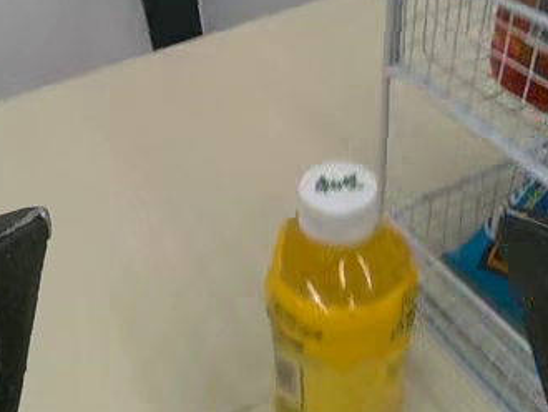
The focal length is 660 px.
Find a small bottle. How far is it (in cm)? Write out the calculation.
Position in the image: (339, 331)
Endpoints: (268, 314), (414, 314)
Size in the image = 414 - 268 = 146 px
True size ≈ 5.7 cm
Distance = focal length · true size / size in the image = 660 · 5.7 / 146 = 25.8 cm
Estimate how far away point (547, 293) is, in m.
0.09
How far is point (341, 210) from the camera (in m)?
0.23
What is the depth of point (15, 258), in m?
0.09
